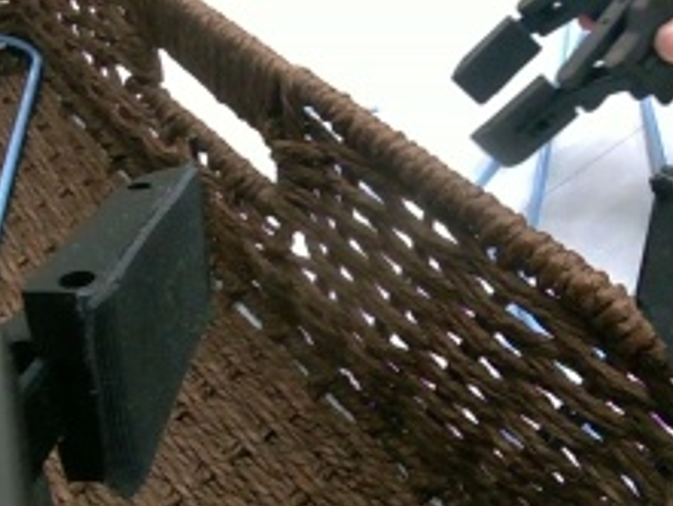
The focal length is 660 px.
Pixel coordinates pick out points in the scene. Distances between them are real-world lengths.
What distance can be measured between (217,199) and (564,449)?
0.149 metres

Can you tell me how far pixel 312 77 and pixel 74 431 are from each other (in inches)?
5.03

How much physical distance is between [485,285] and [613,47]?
0.427 ft

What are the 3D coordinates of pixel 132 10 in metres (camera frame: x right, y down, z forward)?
(-0.072, -0.085, 0.241)

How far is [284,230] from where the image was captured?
21.9 centimetres

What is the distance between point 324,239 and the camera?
20.5 cm

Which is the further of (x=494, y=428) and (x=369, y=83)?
(x=369, y=83)

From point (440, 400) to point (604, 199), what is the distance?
7.45 inches

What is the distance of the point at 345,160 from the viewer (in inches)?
7.19

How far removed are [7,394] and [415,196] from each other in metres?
0.116

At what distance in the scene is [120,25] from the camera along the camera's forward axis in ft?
0.838

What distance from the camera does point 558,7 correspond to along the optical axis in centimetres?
29.9

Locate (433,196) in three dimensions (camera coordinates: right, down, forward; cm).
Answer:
(2.4, -1.4, 15.9)

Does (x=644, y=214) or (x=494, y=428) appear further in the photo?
(x=644, y=214)

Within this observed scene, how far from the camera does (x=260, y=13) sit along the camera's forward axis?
16.85 inches

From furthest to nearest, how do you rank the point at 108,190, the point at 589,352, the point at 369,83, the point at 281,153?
the point at 369,83, the point at 108,190, the point at 281,153, the point at 589,352

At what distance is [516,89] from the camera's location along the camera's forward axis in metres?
0.383

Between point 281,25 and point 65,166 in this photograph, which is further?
point 281,25

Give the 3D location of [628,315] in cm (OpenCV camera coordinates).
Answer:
(5.9, 1.3, 12.9)

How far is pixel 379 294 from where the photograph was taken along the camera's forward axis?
0.192 meters

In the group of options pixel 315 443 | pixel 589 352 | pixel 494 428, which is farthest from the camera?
pixel 315 443

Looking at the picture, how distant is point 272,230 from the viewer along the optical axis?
0.736 ft

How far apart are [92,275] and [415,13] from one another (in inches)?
15.94
